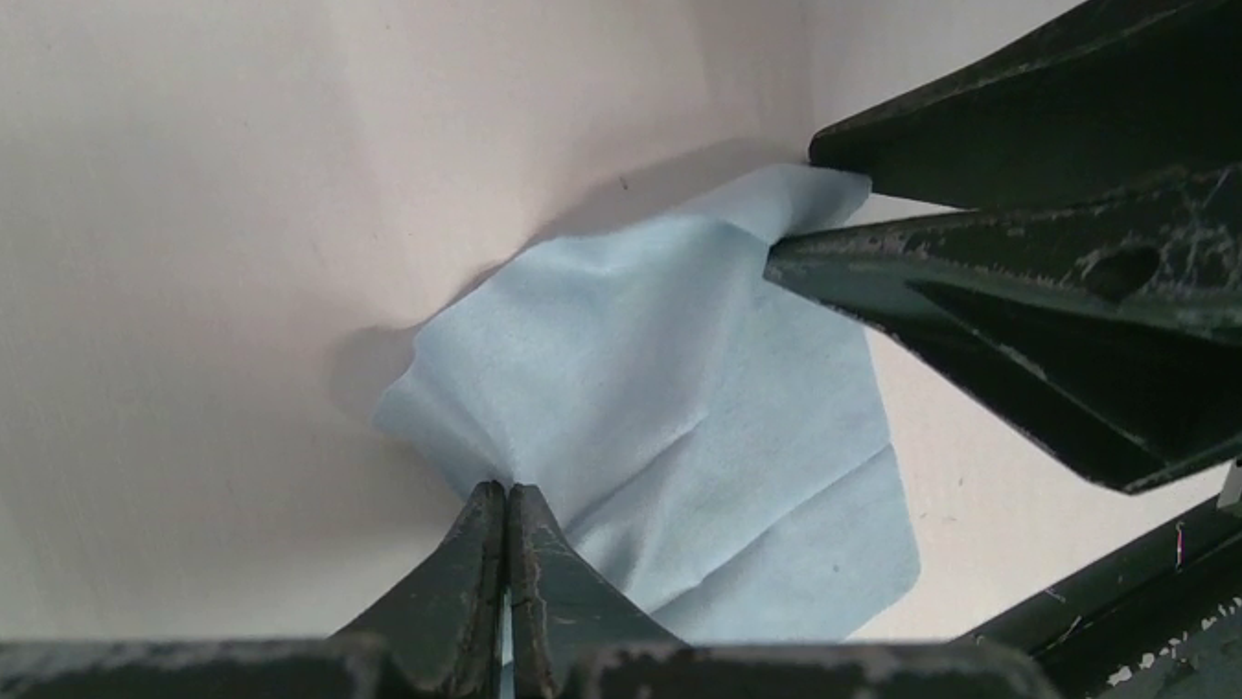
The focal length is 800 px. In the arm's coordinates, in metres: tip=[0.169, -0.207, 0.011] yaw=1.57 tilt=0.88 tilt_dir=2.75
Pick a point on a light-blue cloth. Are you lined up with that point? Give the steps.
Light-blue cloth: at (633, 381)
Going straight down, the gripper lands at: (496, 498)
Gap right in the picture ≈ 0.029 m
Gap up in the picture ≈ 0.023 m
Picture right, in the arm's axes = (cos(yaw), sin(yaw)) = (cos(1.57), sin(1.57)) = (0.001, 1.000)
Picture up, in the arm's axes = (-sin(yaw), cos(yaw)) = (-1.000, 0.001)
Move = gap right × picture right + gap up × picture up = 0.029 × (0.001, 1.000) + 0.023 × (-1.000, 0.001) = (-0.023, 0.029) m
Target = tip + move = (0.169, -0.207) + (-0.023, 0.029) = (0.146, -0.178) m
Distance to move = √((-0.023)² + 0.029²) = 0.037 m
Lined up (within 0.02 m)? 0.037 ≥ 0.02, so no
